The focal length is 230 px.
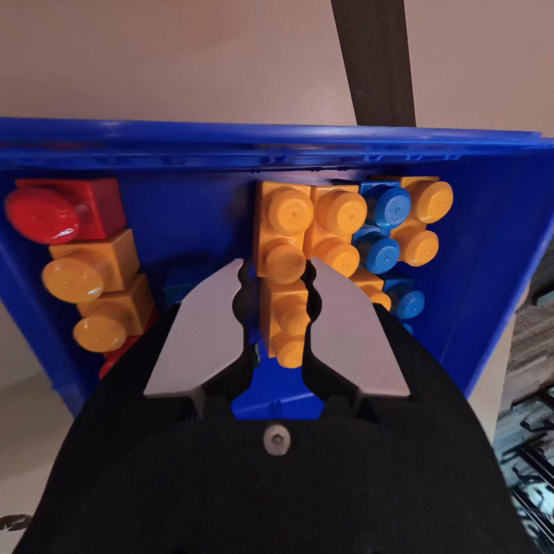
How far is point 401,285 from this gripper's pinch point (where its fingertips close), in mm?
115

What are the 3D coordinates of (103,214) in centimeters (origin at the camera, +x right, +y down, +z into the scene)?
(-9.8, -3.5, 13.2)

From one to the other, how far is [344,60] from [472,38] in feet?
0.330

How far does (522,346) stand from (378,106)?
241.8cm

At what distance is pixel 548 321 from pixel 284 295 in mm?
2448

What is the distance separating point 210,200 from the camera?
17.2 cm

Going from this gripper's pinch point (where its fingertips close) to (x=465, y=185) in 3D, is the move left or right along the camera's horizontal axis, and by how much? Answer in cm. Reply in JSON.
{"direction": "right", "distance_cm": 12.6}

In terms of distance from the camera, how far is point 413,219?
6.46 inches

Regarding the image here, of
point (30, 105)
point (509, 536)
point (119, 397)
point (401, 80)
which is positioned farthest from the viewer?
point (401, 80)

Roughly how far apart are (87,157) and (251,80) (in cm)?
11.6

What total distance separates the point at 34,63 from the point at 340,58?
179mm

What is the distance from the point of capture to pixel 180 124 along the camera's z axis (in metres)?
0.069

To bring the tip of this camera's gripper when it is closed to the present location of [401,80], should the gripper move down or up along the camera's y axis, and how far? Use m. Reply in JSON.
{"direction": "up", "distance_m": 0.135}

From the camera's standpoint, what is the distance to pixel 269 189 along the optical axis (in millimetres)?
133

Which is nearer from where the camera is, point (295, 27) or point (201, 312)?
point (201, 312)

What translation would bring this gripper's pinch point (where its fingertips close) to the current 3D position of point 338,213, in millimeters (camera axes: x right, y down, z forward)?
(36, -28, -9)

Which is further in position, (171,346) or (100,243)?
(100,243)

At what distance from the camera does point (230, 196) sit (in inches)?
6.85

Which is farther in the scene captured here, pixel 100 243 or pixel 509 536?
pixel 100 243

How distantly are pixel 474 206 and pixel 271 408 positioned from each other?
0.216 m

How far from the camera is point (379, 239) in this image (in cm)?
15.7

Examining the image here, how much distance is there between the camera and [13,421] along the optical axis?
21.5cm

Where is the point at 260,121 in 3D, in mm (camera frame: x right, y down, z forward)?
(-11, -107, 160)

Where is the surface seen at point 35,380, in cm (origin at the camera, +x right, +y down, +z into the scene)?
(-21.1, 9.0, 20.3)

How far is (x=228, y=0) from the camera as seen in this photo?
0.132m

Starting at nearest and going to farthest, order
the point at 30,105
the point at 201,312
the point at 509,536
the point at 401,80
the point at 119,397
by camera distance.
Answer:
the point at 509,536, the point at 119,397, the point at 201,312, the point at 30,105, the point at 401,80

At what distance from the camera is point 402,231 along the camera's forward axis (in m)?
0.168
